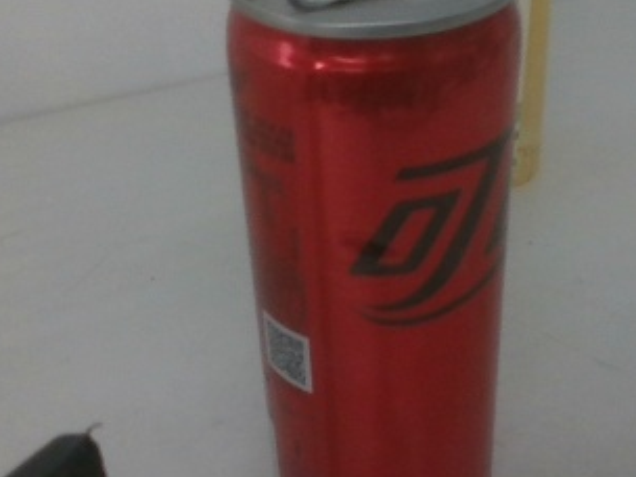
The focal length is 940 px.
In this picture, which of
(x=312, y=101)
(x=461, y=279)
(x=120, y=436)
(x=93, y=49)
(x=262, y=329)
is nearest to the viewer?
(x=312, y=101)

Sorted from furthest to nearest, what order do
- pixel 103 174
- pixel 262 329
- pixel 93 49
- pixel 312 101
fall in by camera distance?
pixel 93 49 > pixel 103 174 > pixel 262 329 > pixel 312 101

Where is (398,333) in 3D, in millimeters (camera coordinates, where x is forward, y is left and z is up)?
(186, -16, -19)

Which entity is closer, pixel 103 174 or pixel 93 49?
pixel 103 174

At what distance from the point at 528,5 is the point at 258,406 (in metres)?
0.17

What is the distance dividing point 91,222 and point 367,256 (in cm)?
25.4

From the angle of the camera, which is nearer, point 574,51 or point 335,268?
point 335,268

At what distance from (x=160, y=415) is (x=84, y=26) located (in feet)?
0.88

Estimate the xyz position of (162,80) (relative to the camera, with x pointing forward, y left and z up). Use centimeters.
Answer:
(53.1, 8.6, 8.7)

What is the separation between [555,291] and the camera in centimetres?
33.7

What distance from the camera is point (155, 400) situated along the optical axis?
0.31 m

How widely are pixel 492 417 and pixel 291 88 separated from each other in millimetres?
107

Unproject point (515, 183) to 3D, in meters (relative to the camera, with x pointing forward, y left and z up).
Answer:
(0.399, -0.084, 0.024)

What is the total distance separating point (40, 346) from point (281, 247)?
0.18m

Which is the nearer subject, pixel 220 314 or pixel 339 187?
pixel 339 187

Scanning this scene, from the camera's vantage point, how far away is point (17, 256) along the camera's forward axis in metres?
0.39

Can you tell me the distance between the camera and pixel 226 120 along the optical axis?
0.48 m

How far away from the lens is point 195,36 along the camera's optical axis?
52.5 cm

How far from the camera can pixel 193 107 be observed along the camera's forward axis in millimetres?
497

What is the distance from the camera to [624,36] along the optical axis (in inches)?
20.91

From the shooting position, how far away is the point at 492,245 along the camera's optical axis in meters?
0.19

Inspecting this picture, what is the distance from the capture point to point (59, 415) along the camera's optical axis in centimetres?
30.8

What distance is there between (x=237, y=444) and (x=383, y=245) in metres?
0.14
